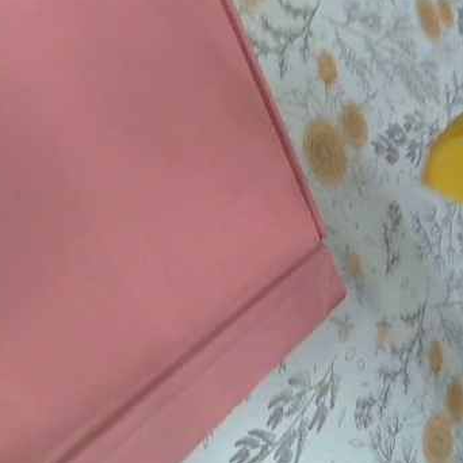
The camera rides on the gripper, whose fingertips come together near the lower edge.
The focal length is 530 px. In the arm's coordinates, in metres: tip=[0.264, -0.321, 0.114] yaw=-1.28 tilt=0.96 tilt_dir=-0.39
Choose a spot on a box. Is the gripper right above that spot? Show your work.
Box: at (49, 253)
Spot straight below the gripper: (54, 428)
Offset right in the image ≈ -0.004 m
Offset up in the image ≈ 0.048 m
Image right, in the arm's axes = (cos(yaw), sin(yaw)) = (cos(-1.28), sin(-1.28)) = (0.287, -0.958)
Image up, in the arm's axes = (-sin(yaw), cos(yaw)) = (0.958, 0.287)
Move = offset right · image right + offset up · image up = -0.004 · (0.287, -0.958) + 0.048 · (0.958, 0.287) = (0.045, 0.018) m
New position = tip + move = (0.264, -0.321) + (0.045, 0.018) = (0.309, -0.303) m
Length of the move = √(0.045² + 0.018²) = 0.048 m
Lined up (within 0.02 m)? 0.048 ≥ 0.02, so no
